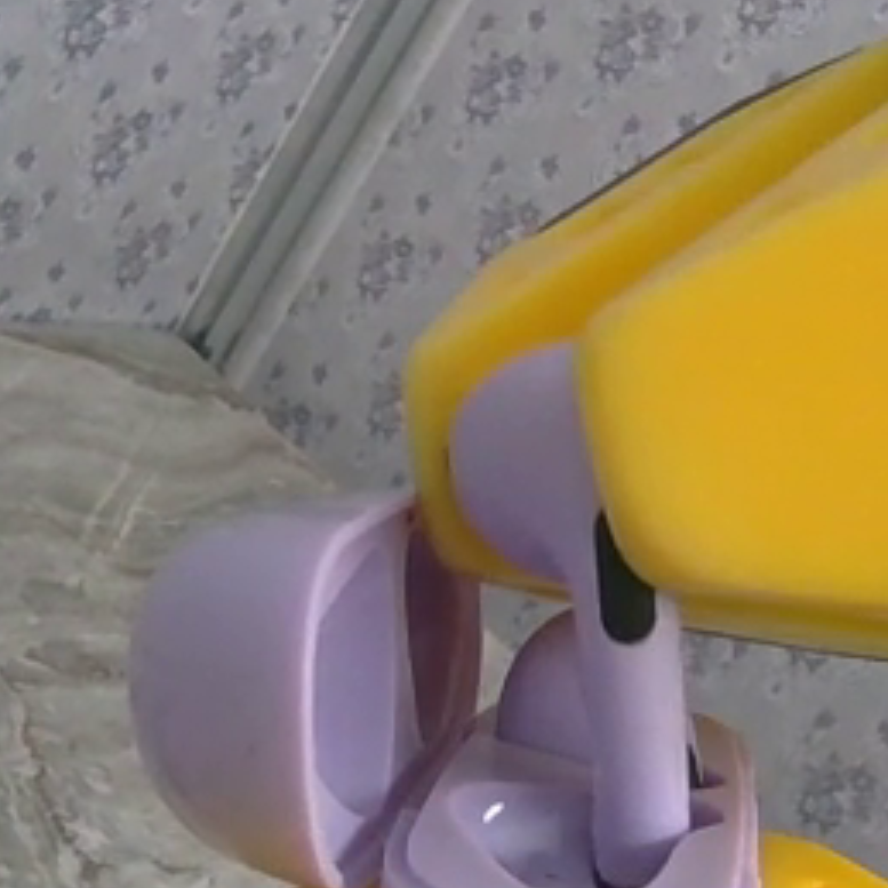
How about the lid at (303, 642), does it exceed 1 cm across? yes
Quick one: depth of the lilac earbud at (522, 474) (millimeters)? approximately 81 mm
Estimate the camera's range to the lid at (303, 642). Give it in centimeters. approximately 6.8 cm
